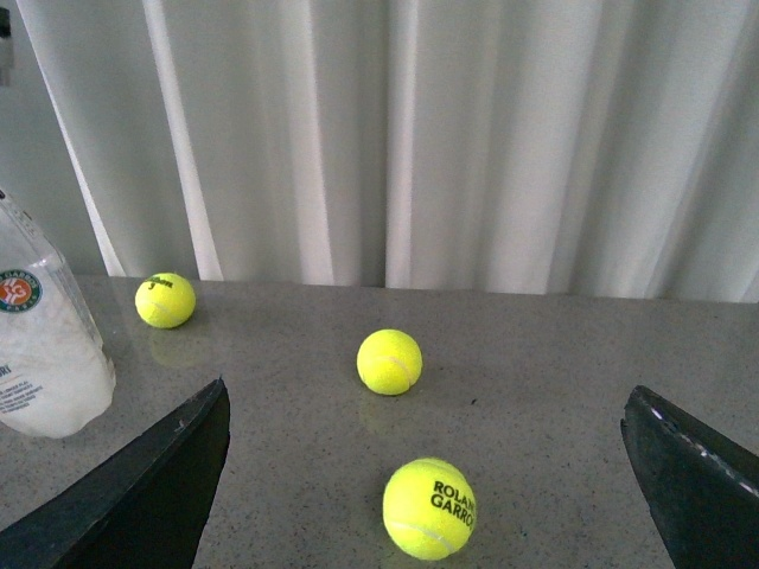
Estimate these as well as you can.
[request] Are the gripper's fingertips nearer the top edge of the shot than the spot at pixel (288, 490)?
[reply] Yes
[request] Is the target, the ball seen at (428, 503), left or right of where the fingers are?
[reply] Right
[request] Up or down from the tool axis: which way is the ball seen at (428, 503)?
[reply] Down
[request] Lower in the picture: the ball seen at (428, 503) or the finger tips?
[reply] The ball seen at (428, 503)
